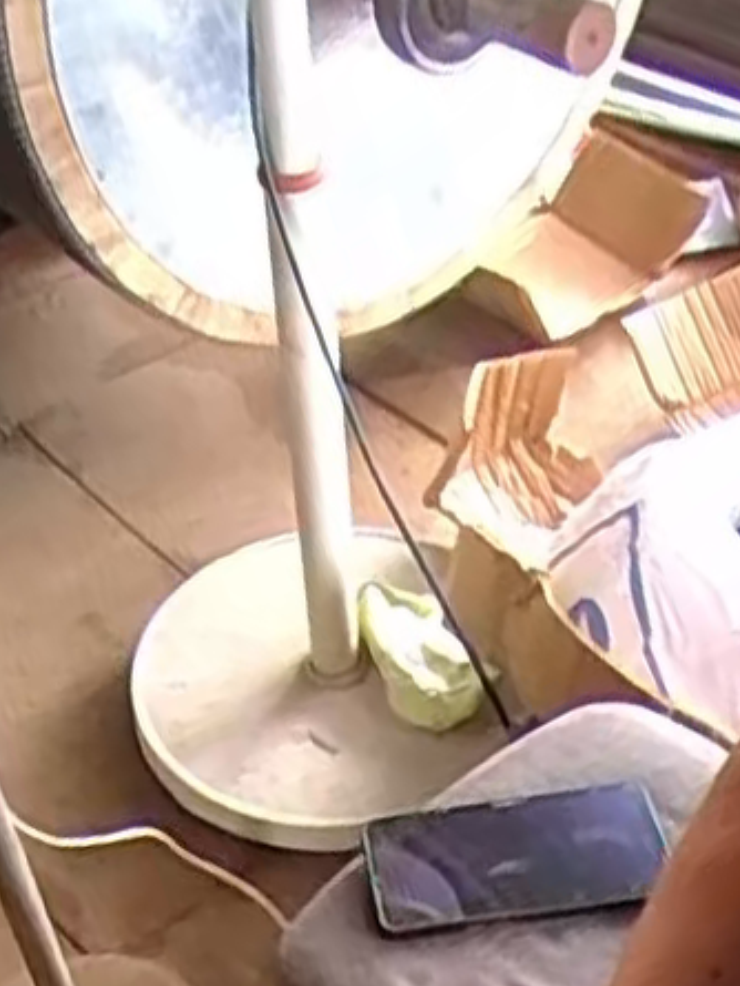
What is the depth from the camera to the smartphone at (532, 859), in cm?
79.2
